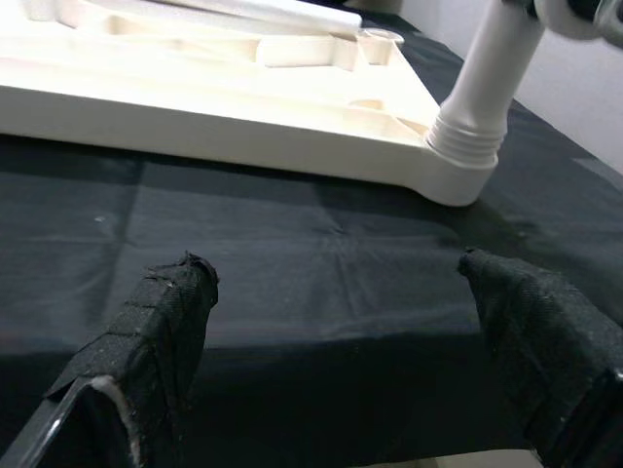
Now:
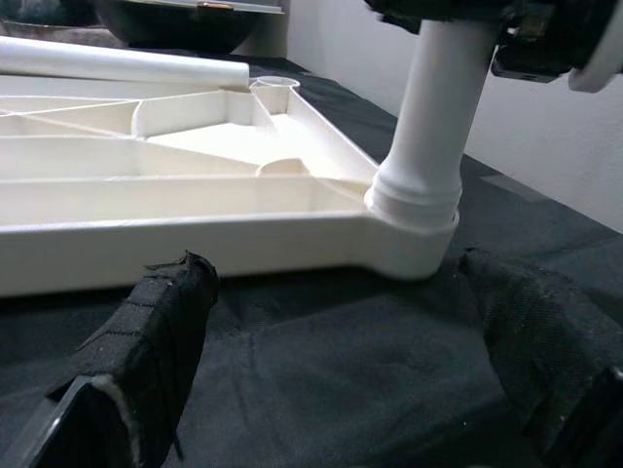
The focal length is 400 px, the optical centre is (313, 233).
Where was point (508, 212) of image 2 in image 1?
[589, 192]
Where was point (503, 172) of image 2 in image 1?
[599, 157]
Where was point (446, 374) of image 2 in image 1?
hidden
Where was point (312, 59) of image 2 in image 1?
[426, 20]
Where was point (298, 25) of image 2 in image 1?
out of view
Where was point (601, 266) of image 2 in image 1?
out of view
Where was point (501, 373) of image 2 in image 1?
on the gripper
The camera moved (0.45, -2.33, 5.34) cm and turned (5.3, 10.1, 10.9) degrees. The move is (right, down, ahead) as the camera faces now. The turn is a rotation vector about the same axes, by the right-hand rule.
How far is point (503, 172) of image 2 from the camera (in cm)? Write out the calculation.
Same point in image 1: (599, 157)
Lens distortion: small
With the camera's turn undone = (599, 157) rotated by (-5.3, -10.1, -10.9) degrees = (487, 160)
Shift in x = 487 - 503 = -16 px
Pixels from centre = 487 - 313 = 174 px
Depth = (focal length * move right - pixels from centre * move ahead) / shift = (400 * 0.45 - 174 * 5.34) / (-16) = (180 - 929.16) / (-16) = -749.16 / (-16) = 46.8 cm
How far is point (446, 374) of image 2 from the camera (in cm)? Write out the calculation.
Same point in image 1: hidden, so can't triangulate
Estimated depth ~ 17.6 cm
